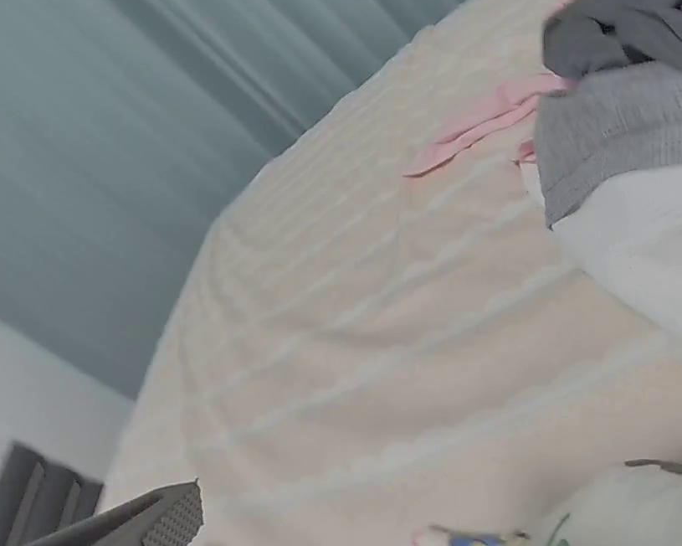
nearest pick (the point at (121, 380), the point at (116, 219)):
the point at (116, 219)
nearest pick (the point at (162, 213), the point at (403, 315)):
the point at (403, 315)
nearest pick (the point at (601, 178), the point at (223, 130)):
the point at (601, 178)
